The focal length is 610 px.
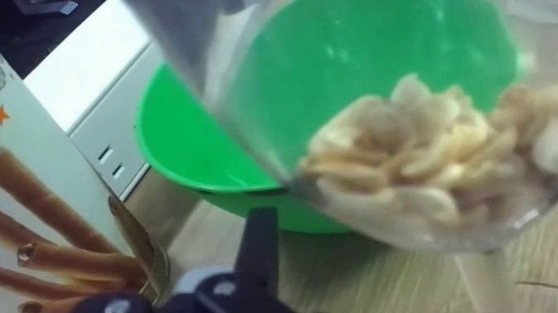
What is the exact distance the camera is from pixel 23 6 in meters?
2.95

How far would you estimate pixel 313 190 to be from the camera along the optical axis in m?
0.10

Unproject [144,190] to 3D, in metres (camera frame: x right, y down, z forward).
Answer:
(-0.071, 0.018, 0.332)

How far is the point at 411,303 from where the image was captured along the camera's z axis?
0.22 m

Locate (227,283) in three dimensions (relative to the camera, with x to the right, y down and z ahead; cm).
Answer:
(-1.0, 2.4, 11.7)

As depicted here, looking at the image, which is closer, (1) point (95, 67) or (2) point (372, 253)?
(2) point (372, 253)

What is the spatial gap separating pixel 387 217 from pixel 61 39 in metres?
2.71

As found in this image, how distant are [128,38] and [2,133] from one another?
15.4cm

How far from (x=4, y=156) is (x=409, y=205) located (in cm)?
15.7

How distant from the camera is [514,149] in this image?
9.6 centimetres

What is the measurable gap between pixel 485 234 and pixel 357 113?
30 millimetres

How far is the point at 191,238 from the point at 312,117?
0.20 meters

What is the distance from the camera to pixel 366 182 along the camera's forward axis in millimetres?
98

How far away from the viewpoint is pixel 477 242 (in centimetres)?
10.1

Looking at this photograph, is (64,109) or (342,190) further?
(64,109)

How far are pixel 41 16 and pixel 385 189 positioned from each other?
10.027ft

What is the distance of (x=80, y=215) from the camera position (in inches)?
9.19

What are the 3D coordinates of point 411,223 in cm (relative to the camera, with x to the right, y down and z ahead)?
(2.2, 1.1, 9.9)

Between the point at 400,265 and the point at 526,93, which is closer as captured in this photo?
the point at 526,93

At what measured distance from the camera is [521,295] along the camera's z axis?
0.654 feet

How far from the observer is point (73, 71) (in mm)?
346

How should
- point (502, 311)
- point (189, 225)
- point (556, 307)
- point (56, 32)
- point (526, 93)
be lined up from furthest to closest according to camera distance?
point (56, 32), point (189, 225), point (556, 307), point (502, 311), point (526, 93)

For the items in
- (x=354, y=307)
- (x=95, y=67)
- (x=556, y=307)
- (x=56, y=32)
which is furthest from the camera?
(x=56, y=32)
